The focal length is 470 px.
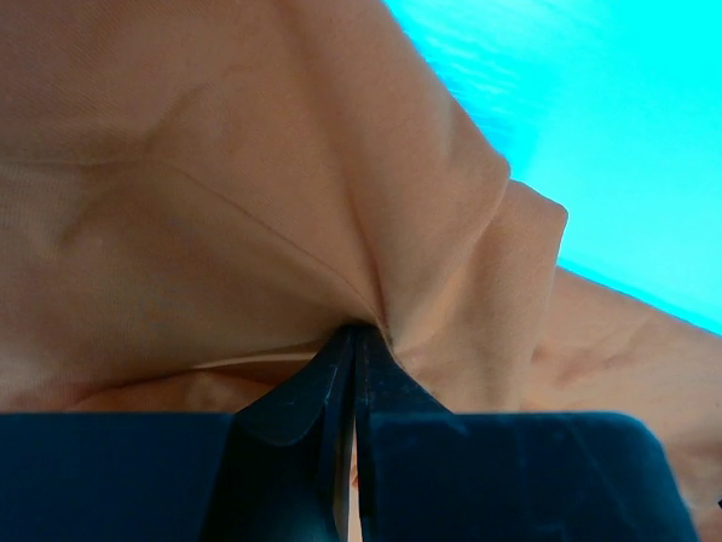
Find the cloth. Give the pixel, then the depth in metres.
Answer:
(201, 166), 0.115 metres

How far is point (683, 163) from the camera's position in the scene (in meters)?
0.143

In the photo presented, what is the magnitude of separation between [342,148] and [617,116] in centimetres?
7.7

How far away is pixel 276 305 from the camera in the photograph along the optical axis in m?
0.140

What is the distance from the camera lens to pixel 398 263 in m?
0.137

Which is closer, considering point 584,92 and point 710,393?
point 584,92

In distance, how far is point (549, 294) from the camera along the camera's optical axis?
159mm

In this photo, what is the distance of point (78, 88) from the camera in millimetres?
100

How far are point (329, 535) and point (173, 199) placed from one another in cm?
8.5

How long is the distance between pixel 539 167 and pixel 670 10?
47 mm

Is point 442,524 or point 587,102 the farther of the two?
point 587,102

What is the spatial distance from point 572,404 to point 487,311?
0.288ft

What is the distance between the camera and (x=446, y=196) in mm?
129

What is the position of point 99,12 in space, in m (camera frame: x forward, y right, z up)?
(0.094, -0.051, 0.050)

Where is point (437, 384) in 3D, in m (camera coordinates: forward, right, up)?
(0.169, 0.028, -0.041)

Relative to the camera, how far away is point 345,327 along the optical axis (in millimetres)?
137

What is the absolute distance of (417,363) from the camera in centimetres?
16.4

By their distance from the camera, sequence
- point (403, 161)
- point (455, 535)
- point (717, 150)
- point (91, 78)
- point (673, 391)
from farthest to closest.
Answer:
point (673, 391), point (717, 150), point (403, 161), point (91, 78), point (455, 535)
